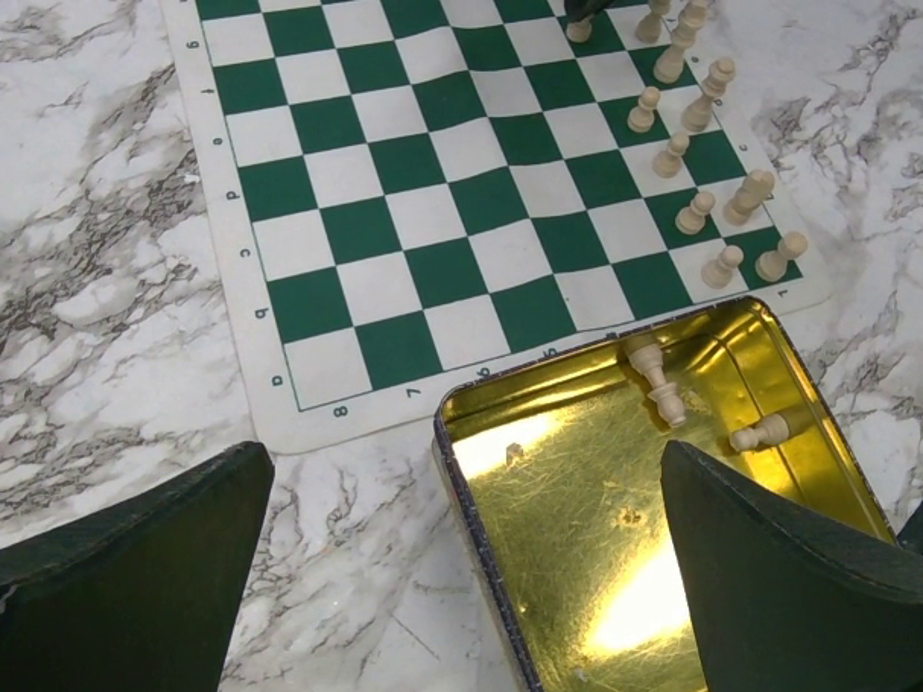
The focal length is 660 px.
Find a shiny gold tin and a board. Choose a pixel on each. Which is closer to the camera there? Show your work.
Shiny gold tin: at (554, 434), depth ≈ 33.0 cm
Board: at (443, 206), depth ≈ 37.2 cm
Comparison: 33.0 < 37.2
Closer: shiny gold tin
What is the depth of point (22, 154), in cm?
35.3
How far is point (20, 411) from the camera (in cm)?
30.6
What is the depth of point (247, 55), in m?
0.393
